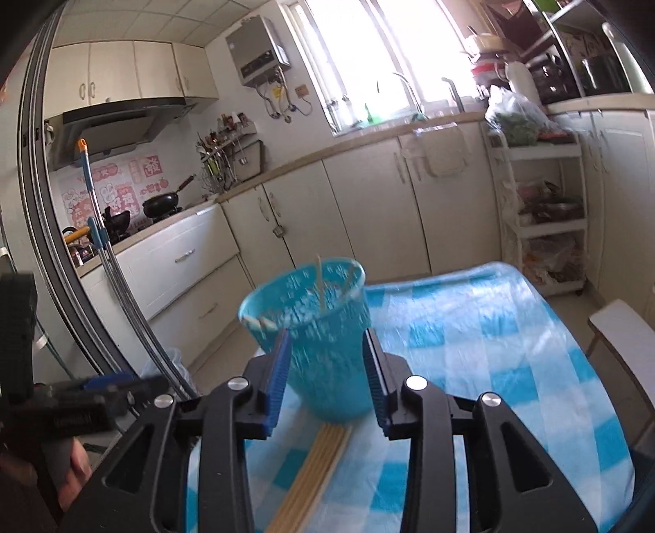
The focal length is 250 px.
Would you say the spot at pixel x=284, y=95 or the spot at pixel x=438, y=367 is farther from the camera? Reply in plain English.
In terms of distance to the camera, between the spot at pixel x=284, y=95 and the spot at pixel x=438, y=367 the larger belongs to the spot at pixel x=284, y=95.
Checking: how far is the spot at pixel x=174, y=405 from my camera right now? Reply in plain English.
Looking through the camera, the spot at pixel x=174, y=405 is about 2.4 in away.
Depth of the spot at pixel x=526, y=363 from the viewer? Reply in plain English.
Along the camera's viewing axis, the spot at pixel x=526, y=363 is 8.5 in out.
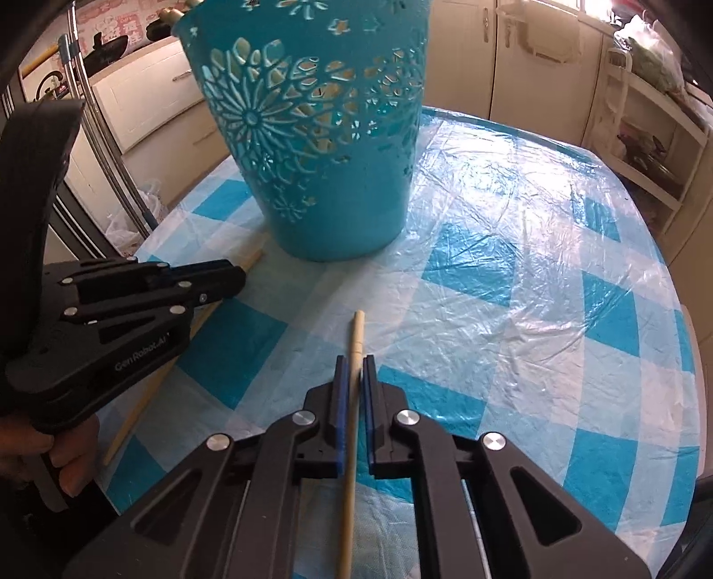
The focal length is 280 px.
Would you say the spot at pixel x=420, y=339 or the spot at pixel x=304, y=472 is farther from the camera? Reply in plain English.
In terms of distance to the camera, between the spot at pixel x=420, y=339 and the spot at pixel x=304, y=472 the larger belongs to the spot at pixel x=420, y=339.
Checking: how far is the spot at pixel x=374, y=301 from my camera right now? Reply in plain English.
Looking through the camera, the spot at pixel x=374, y=301 is about 6.0 in away.
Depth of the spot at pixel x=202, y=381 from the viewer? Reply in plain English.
Along the camera's viewing axis, the spot at pixel x=202, y=381 is 5.2 in out.
